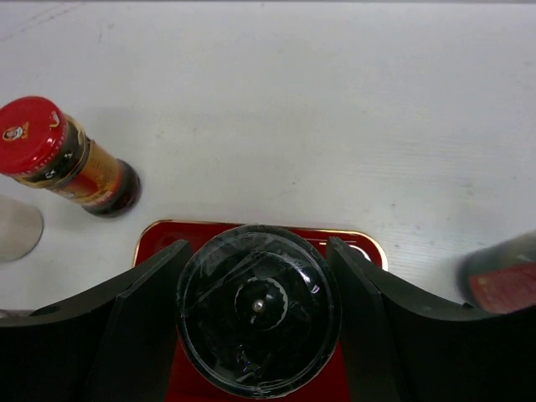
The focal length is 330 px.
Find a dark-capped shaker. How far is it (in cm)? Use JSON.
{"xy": [258, 323], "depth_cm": 11.7}
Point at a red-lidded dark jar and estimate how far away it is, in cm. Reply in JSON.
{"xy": [63, 155], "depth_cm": 25.1}
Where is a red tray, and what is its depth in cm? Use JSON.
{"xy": [160, 233], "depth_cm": 33.6}
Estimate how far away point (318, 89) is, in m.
0.383
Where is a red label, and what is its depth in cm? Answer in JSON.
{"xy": [502, 280], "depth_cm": 22.9}
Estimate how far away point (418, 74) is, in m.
0.373
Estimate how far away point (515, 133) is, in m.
0.338
